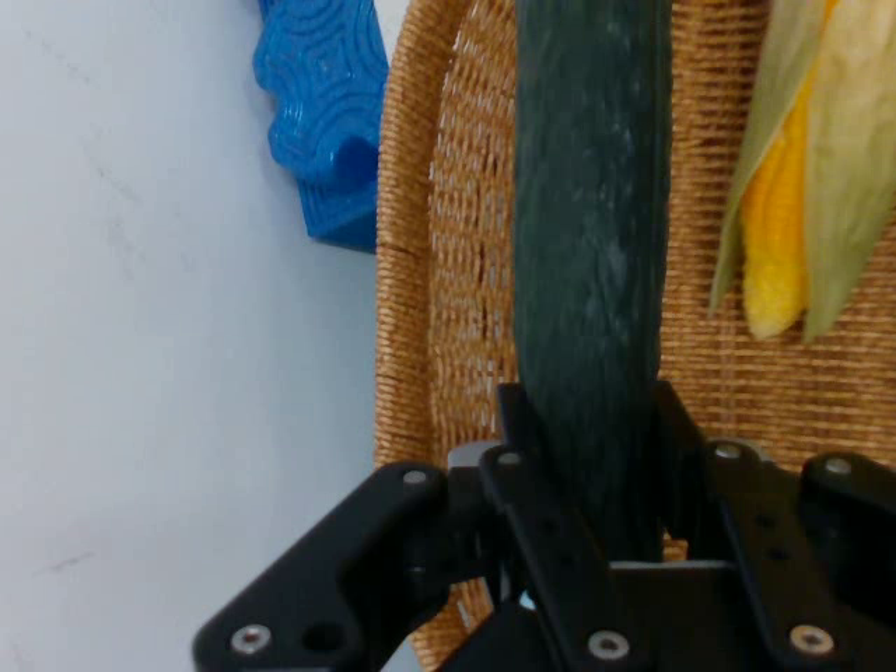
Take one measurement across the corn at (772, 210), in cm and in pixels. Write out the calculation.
Physical size ≈ 1.9 cm
Opposite edges: (741, 210), (804, 210)
Apparent size = 804 - 741 = 63 px
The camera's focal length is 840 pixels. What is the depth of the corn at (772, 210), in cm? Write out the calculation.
Distance from the camera = focal length * physical size / apparent size = 840 * 1.9 / 63 = 25.3 cm
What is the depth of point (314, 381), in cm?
52.4
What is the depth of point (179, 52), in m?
0.506
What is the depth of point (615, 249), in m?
0.158
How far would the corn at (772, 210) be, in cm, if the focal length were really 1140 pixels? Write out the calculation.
Distance from the camera = focal length * physical size / apparent size = 1140 * 1.9 / 63 = 34.4 cm
